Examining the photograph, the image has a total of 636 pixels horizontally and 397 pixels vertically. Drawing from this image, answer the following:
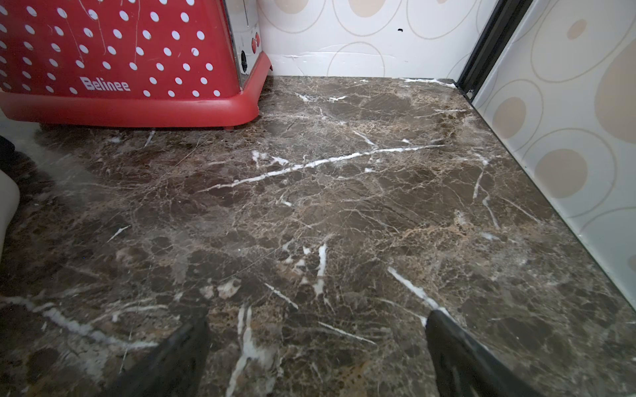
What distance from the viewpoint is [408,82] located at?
1.182ft

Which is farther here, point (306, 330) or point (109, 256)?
point (109, 256)

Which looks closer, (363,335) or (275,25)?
(363,335)

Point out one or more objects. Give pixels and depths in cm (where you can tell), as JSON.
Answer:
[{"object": "red polka-dot toaster", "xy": [121, 59], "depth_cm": 20.5}, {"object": "case", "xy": [6, 192]}]

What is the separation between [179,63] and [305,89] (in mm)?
172

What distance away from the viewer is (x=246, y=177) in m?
0.230

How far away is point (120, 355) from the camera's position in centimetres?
14.0

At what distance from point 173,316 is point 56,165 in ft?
0.697

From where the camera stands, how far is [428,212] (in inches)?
8.36

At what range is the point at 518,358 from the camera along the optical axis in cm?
14.7

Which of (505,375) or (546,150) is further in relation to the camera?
(546,150)

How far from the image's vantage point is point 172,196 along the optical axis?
21.2 cm

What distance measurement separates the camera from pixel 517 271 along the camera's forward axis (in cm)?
18.2

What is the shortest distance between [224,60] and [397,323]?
0.859 ft

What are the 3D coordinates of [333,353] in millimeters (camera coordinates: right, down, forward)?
(11, 95, 144)

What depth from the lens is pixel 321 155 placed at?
0.253 m

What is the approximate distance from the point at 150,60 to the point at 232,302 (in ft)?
0.716

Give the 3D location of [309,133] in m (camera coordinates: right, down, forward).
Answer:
(-0.009, -0.073, 0.276)
